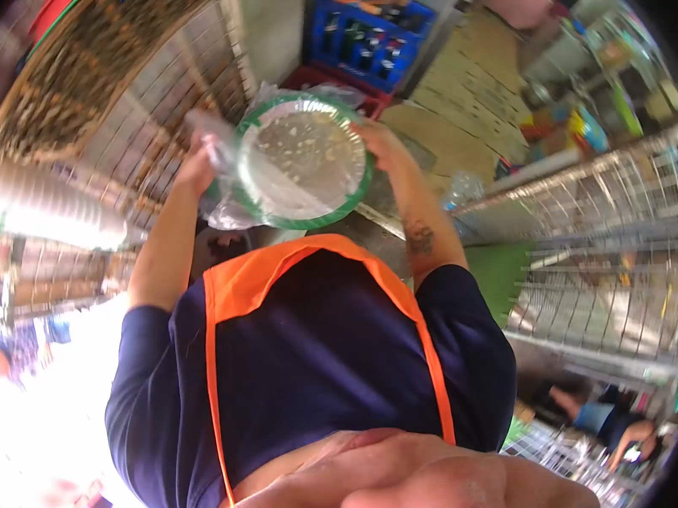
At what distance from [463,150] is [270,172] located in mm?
1334

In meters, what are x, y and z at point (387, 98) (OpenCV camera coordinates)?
(0.219, -0.668, 0.967)

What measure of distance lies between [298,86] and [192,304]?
3.342 feet

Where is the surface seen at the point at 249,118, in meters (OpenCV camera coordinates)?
(-0.156, -0.246, 0.407)

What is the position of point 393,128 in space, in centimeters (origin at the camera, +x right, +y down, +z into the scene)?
(30.8, -68.7, 129.6)

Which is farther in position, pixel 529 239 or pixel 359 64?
pixel 359 64

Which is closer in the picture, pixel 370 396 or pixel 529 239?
pixel 370 396

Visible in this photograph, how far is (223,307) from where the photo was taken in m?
0.247

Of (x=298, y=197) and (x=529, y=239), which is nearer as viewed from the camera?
(x=298, y=197)

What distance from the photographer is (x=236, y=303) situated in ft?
0.822

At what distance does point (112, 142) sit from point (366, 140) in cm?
46.7

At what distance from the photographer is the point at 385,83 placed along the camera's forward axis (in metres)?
0.878

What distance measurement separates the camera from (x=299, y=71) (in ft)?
2.876

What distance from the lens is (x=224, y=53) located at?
43.3cm

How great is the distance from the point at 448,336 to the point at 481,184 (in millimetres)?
1176

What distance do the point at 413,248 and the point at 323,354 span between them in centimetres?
26.1

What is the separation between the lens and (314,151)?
0.443 meters

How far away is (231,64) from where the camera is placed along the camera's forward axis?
0.480 metres

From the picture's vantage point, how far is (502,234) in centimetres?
80.2

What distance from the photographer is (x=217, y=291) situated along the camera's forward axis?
0.871 ft

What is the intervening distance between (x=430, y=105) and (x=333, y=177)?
50.89 inches

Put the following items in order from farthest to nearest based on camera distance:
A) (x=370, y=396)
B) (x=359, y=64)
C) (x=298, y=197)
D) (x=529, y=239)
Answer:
(x=359, y=64)
(x=529, y=239)
(x=298, y=197)
(x=370, y=396)

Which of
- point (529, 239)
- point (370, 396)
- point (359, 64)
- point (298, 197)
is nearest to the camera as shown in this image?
point (370, 396)
